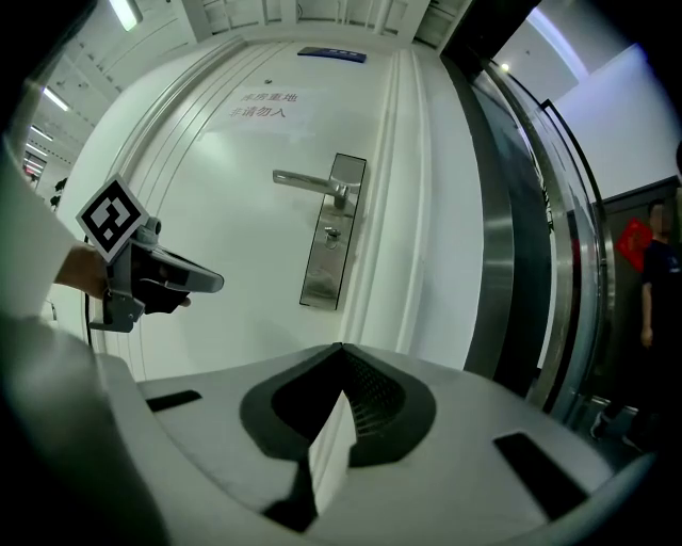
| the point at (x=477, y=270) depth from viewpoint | 31.8 centimetres. |
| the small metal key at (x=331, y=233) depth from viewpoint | 30.2 centimetres. |
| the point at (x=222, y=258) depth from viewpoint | 28.5 centimetres. |
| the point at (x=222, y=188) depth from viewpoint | 29.2 centimetres. |
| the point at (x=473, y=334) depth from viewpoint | 30.4 centimetres. |
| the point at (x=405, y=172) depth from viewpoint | 28.8 centimetres. |
